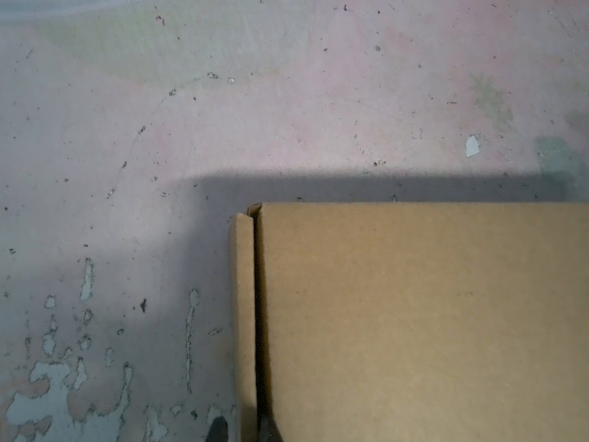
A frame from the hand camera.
[request] How far away from the viewer does the thin upright side wall at (243,318) sit?
[reply] 10 cm
[request] depth check: the spot at (195,370) beyond the spot at (508,230)?
[reply] no
[request] how far away is the spot at (532,423) from the camera in this shot
[reply] 12 cm
